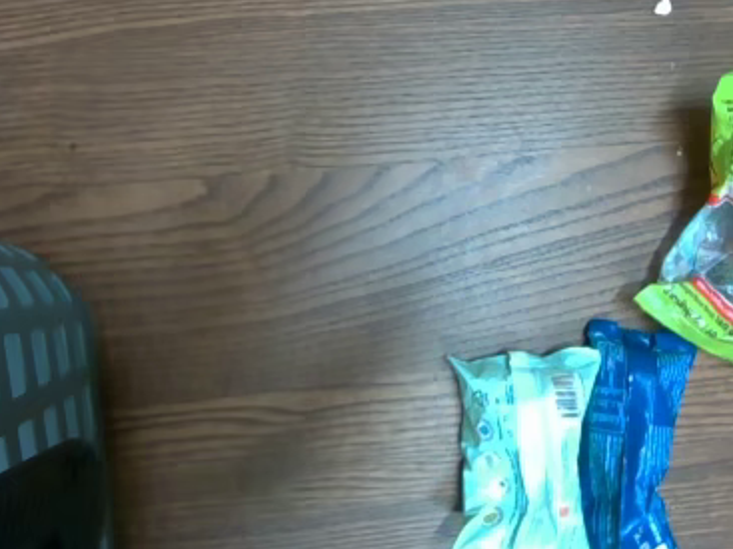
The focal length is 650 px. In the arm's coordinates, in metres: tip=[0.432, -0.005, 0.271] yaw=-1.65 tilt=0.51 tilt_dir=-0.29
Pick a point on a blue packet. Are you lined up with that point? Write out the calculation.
Blue packet: pixel (636, 404)
Spot straight below the gripper: (376, 324)
Gap right in the image ~ 0.141 m
Gap up in the image ~ -0.042 m
Image right, in the arm's axes = (cos(yaw), sin(yaw)) = (cos(-1.65), sin(-1.65)) = (-0.079, -0.997)
Image up, in the arm's axes = (-sin(yaw), cos(yaw)) = (0.997, -0.079)
Move = gap right * image right + gap up * image up = 0.141 * (-0.079, -0.997) + (-0.042) * (0.997, -0.079) = (-0.053, -0.137) m
Goal = tip + move = (0.432, -0.005) + (-0.053, -0.137) = (0.379, -0.142) m
Distance to move = sqrt((-0.053)**2 + (-0.137)**2) = 0.147 m
Lined up (within 0.02 m)? 0.147 >= 0.02, so no
